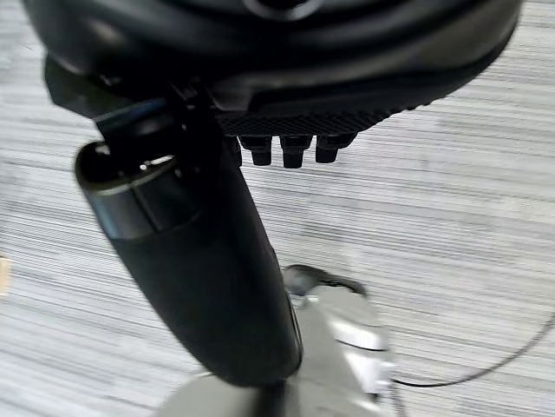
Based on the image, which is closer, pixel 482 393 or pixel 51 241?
pixel 482 393

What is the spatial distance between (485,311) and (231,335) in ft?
2.090

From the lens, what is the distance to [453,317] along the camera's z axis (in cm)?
53.8

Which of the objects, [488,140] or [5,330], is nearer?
[488,140]

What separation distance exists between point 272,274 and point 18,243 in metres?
0.974

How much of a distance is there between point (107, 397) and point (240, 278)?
0.843m

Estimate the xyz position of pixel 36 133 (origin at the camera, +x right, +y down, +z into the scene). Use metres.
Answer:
(-0.684, -0.237, 0.743)

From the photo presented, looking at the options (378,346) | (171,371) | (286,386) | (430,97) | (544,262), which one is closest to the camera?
(430,97)

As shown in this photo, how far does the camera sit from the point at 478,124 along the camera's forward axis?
53.6 centimetres

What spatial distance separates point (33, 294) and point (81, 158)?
3.050 feet

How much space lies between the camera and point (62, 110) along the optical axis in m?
0.730

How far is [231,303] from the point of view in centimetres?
6.7

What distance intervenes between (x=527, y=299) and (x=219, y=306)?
0.686 metres

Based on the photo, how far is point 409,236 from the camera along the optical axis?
1.814 ft

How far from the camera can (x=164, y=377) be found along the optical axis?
0.632 metres

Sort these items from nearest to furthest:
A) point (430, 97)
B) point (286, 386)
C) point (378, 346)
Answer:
point (430, 97) → point (286, 386) → point (378, 346)

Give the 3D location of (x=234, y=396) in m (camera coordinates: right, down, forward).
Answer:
(-0.019, 0.081, 0.118)

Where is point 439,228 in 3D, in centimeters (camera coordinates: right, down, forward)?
(33.6, 2.4, 54.0)

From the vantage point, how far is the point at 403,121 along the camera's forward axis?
0.562 metres

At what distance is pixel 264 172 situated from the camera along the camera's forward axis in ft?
2.006

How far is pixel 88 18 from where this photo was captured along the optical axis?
0.139 ft

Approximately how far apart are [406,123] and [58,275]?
0.943 m

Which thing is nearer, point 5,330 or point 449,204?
point 449,204
